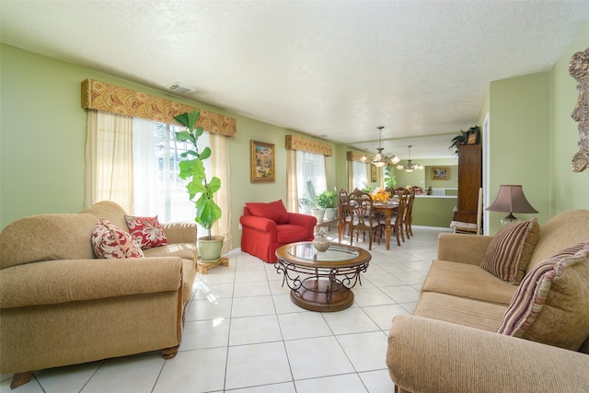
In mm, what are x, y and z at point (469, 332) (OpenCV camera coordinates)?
(578, 449, 833)

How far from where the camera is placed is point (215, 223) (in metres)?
4.00

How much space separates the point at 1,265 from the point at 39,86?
72.0 inches

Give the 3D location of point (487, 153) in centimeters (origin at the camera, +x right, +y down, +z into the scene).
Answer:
(256, -57, 335)

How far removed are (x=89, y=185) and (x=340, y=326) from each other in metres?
2.84

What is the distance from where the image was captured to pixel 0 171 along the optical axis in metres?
2.15

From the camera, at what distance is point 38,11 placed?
1810 millimetres

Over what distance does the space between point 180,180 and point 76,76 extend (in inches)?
61.3

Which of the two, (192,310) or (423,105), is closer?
(192,310)

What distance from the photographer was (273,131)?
5.27 meters

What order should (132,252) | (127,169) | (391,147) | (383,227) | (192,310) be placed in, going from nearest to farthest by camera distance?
(132,252)
(192,310)
(127,169)
(383,227)
(391,147)

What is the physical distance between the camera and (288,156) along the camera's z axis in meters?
5.66

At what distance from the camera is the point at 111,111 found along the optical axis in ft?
8.96

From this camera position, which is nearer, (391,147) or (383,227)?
(383,227)

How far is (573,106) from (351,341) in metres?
2.64

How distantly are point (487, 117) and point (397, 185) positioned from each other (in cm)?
1068

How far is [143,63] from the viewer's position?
8.37ft

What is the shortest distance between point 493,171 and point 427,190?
997 centimetres

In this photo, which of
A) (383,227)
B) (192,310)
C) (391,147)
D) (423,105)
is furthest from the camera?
(391,147)

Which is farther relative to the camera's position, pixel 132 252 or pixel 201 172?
pixel 201 172

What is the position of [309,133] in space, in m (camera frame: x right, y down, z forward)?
(0.37, -1.54, 6.23)

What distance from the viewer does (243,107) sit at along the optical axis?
403 cm

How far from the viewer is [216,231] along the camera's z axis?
13.2 ft
